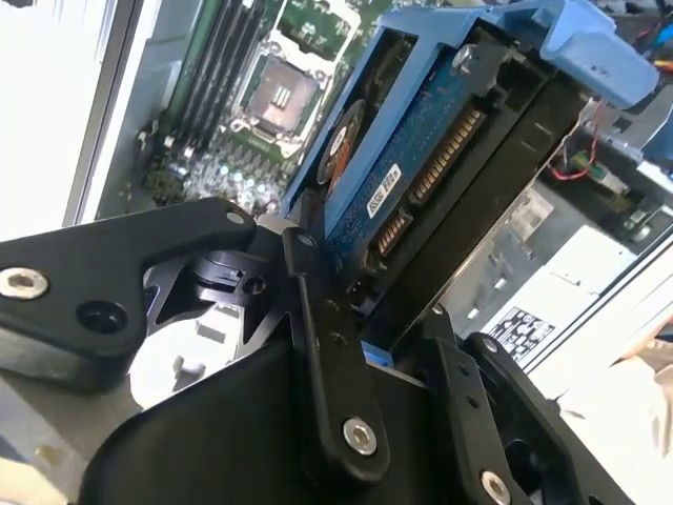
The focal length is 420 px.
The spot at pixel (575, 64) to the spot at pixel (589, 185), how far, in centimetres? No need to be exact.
The distance is about 37 cm.

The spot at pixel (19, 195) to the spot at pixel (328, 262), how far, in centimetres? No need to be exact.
The distance is about 51 cm.

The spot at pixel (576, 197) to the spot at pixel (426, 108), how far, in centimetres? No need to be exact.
The distance is about 36 cm.

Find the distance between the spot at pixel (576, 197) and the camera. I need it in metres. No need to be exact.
Somewhere near 0.40 m.

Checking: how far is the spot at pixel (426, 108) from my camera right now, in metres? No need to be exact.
Looks like 0.11 m.

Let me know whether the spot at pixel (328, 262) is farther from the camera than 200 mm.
no

